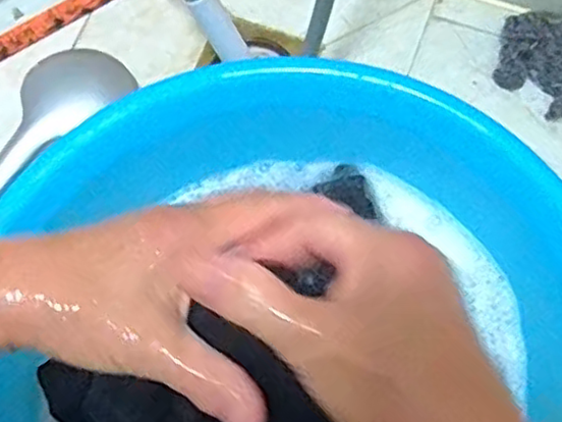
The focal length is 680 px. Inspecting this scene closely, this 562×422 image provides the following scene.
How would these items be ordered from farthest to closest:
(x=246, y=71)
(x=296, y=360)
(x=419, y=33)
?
1. (x=419, y=33)
2. (x=246, y=71)
3. (x=296, y=360)

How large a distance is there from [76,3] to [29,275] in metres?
0.44

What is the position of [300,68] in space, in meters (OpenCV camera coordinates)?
(0.013, -0.093, 0.456)

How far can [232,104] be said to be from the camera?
1.529 feet

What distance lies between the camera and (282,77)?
458 mm

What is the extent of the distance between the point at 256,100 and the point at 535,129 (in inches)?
10.84

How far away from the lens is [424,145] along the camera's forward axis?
468mm

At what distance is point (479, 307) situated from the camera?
479 mm

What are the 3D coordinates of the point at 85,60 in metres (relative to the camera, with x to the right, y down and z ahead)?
(-0.175, -0.134, 0.625)

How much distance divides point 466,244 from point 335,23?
0.875 feet

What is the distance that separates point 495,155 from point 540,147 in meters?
0.18

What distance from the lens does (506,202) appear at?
0.46 m

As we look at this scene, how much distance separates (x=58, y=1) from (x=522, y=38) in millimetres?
415

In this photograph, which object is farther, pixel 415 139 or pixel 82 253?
pixel 415 139

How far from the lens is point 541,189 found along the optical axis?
43.6 cm

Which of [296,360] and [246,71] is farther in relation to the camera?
[246,71]

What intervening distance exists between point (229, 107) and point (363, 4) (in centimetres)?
24.6

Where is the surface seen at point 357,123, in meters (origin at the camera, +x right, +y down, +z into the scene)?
(0.053, -0.060, 0.474)

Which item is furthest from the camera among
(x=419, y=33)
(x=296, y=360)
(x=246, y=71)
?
(x=419, y=33)

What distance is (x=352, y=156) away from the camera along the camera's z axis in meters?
0.49

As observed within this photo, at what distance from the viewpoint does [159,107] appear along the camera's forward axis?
0.46 metres

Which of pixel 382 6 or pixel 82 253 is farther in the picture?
pixel 382 6

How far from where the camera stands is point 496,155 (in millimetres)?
444
